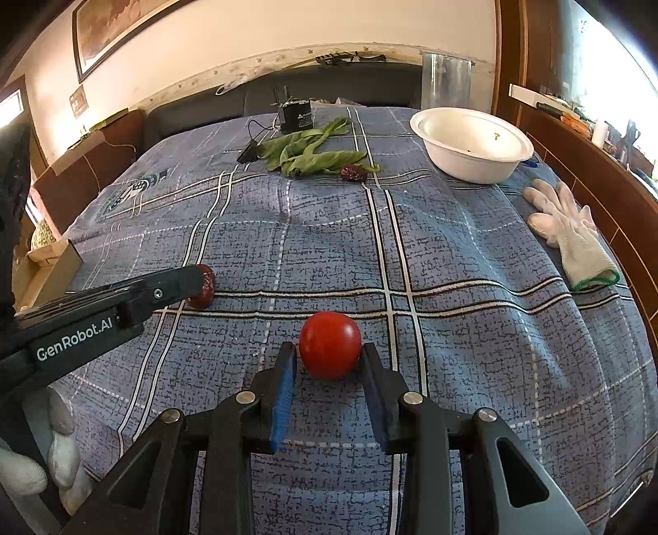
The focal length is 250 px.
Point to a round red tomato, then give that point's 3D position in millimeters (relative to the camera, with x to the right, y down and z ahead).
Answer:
(330, 344), at (2, 26, 109)

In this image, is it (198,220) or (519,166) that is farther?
(519,166)

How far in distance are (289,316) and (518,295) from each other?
0.155 metres

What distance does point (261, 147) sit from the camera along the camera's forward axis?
11.83 inches

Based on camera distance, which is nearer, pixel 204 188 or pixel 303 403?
pixel 303 403

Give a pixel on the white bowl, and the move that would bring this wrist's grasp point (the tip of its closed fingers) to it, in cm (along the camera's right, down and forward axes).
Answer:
(473, 144), offset (19.3, -21.8, 12.2)

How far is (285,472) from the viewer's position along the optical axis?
0.298 feet

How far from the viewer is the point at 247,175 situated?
23.7 cm

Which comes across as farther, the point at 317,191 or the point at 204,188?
the point at 204,188

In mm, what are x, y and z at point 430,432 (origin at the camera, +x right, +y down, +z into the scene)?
(31, 44, 60)

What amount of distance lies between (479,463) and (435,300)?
105 mm

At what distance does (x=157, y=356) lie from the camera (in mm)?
133

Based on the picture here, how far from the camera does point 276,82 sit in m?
0.921

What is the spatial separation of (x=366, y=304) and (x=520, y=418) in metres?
0.115

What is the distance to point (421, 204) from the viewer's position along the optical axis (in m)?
0.185

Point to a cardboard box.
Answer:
(54, 264)

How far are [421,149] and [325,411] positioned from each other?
1.036ft

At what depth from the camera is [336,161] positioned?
0.248 metres

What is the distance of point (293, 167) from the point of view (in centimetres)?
24.5

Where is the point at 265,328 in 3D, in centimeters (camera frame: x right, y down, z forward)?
(-3.4, 2.6, 14.3)
